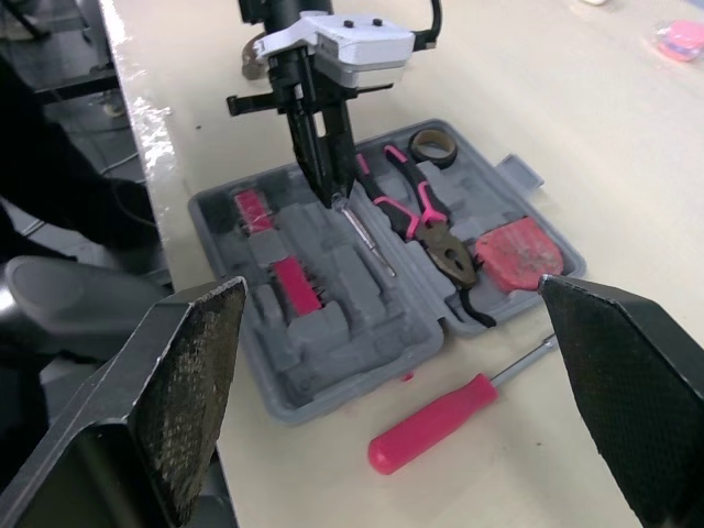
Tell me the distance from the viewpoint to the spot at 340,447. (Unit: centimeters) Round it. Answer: Looks like 26 cm.
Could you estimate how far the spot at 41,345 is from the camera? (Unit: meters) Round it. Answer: 0.38 m or so.
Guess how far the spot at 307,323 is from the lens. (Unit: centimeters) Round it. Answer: Around 29 cm.
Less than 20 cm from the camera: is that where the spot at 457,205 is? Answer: Nope.
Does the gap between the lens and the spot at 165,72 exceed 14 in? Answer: Yep.
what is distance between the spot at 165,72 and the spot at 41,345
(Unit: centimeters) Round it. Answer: Somewhere around 32 cm.
